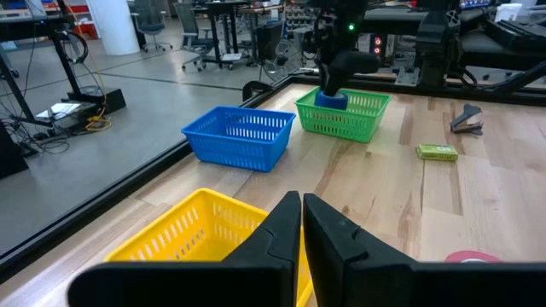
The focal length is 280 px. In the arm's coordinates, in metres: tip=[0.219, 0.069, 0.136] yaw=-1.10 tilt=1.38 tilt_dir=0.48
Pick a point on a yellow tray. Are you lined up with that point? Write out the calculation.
Yellow tray: pixel (200, 230)
Going straight down, the gripper lands: below the image
Error right in the image ≈ -0.101 m
Error up in the image ≈ 0.131 m
Image right, in the arm's axes = (cos(yaw), sin(yaw)) = (cos(-1.10), sin(-1.10)) = (0.454, -0.891)
Image up, in the arm's axes = (-sin(yaw), cos(yaw)) = (0.891, 0.454)
Move = error right × image right + error up × image up = -0.101 × (0.454, -0.891) + 0.131 × (0.891, 0.454) = (0.071, 0.149) m
Target = tip + move = (0.219, 0.069) + (0.071, 0.149) = (0.290, 0.218) m
Length of the move = √(0.071² + 0.149²) = 0.165 m
Lined up (within 0.02 m)? 0.165 ≥ 0.02, so no
